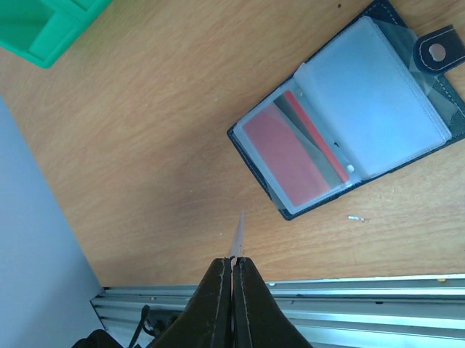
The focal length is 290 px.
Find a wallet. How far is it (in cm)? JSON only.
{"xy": [370, 105], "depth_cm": 19.2}
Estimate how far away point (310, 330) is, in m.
0.304
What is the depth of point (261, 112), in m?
0.239
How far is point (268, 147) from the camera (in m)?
0.245
